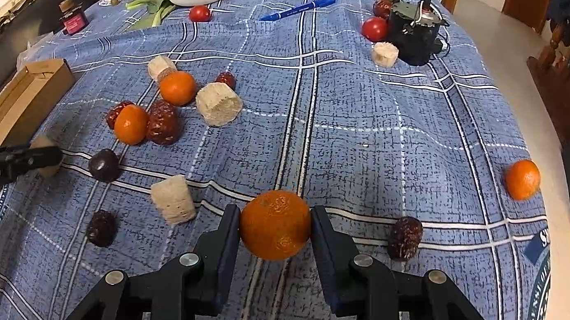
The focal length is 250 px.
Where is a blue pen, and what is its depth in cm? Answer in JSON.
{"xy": [330, 0], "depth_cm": 33.0}
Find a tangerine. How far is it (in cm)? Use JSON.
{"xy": [275, 222], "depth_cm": 10.3}
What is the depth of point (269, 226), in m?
0.102
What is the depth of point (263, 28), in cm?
27.9
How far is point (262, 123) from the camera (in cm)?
19.5
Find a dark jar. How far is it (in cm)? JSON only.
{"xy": [74, 19], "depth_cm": 38.6}
